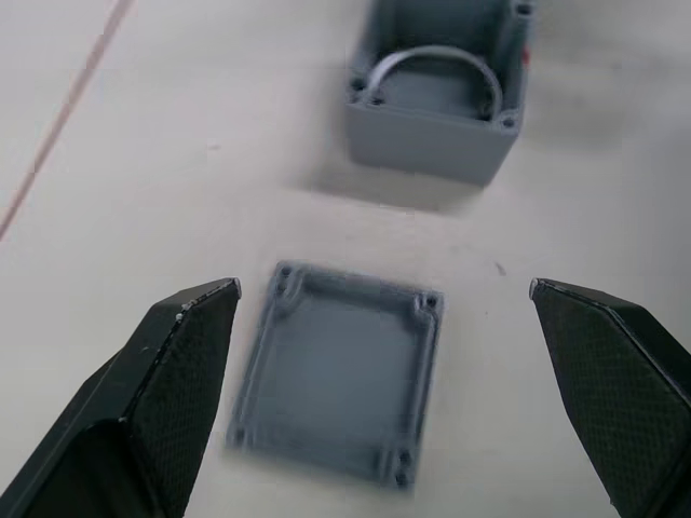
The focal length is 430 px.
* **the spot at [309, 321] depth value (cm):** 18.1
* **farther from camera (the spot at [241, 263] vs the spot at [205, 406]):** spot at [241, 263]
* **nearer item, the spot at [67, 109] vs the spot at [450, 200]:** spot at [450, 200]
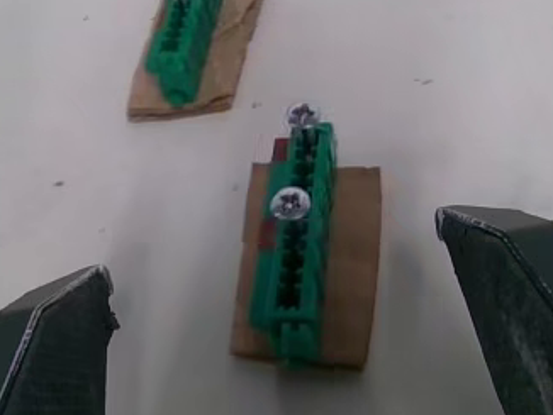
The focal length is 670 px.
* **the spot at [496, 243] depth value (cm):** 8.5
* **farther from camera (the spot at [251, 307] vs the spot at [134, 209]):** spot at [134, 209]
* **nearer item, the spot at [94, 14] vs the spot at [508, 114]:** spot at [508, 114]
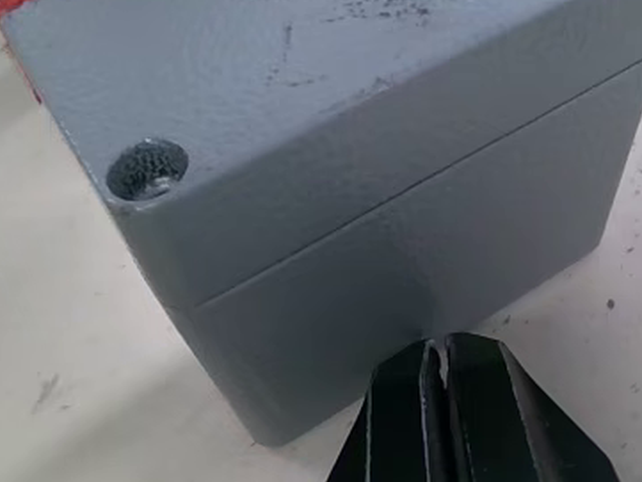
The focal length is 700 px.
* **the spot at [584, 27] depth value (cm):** 7.3
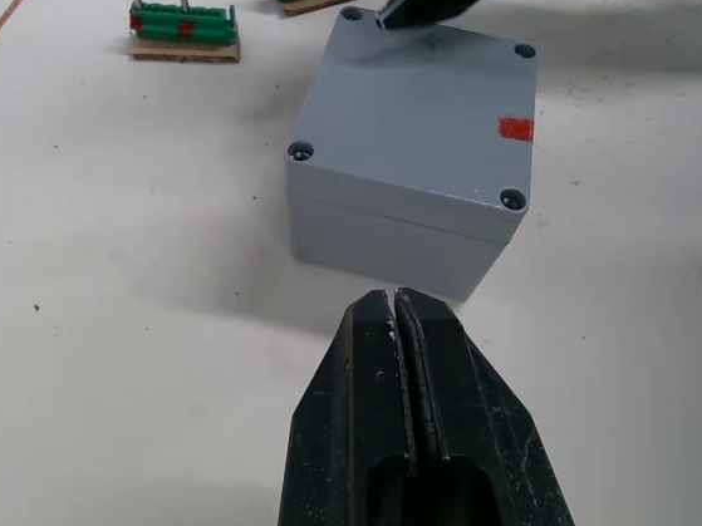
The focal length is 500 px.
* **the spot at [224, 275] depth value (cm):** 17.8
